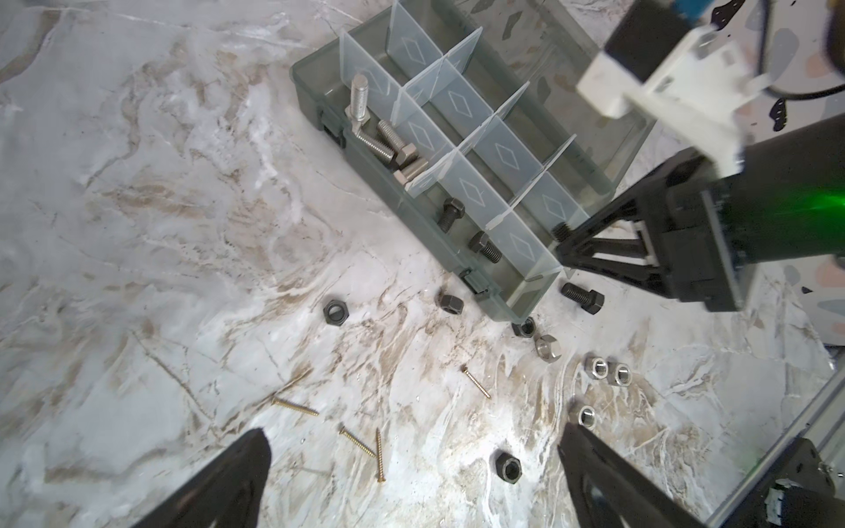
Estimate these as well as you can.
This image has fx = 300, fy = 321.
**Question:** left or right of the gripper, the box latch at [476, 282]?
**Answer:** Looks like right.

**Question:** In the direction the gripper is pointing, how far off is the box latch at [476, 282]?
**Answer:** 18.1 centimeters.

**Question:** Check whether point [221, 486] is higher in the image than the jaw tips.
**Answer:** No.

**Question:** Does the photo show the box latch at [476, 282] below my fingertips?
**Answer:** No.

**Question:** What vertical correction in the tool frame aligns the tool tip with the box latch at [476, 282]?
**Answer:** Move the gripper 4.1 centimeters down.

